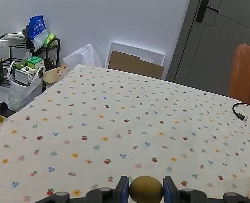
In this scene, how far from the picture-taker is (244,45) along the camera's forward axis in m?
0.547

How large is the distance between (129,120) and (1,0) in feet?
7.105

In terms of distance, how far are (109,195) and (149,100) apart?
11.15 inches

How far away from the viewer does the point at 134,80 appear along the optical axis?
447 mm

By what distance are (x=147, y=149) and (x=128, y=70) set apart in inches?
57.26

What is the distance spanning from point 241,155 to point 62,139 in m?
0.267

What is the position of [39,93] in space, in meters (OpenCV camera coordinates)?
(-0.725, -0.091, 1.575)

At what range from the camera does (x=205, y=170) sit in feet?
0.744

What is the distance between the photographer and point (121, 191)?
0.105m

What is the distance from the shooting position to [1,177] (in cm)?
16.4

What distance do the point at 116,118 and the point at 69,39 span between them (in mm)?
1602

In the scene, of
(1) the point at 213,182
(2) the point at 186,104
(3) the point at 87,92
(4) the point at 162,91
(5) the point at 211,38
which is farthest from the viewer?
(5) the point at 211,38

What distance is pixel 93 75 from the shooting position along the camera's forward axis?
1.395ft

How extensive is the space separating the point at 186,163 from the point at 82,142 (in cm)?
13.2

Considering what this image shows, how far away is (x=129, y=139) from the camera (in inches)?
10.16

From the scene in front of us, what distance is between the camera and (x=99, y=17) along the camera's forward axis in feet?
5.188

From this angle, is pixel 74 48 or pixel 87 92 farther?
pixel 74 48

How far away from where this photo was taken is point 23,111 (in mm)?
269

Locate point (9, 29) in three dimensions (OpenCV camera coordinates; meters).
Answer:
(-1.199, -0.784, 1.723)

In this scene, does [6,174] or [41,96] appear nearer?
[6,174]

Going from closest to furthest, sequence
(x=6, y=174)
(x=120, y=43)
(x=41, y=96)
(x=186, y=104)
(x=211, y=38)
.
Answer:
(x=6, y=174) → (x=41, y=96) → (x=186, y=104) → (x=211, y=38) → (x=120, y=43)

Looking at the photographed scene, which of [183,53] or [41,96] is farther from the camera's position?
[183,53]

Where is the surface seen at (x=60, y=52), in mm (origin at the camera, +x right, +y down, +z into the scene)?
(-608, -474, 1762)
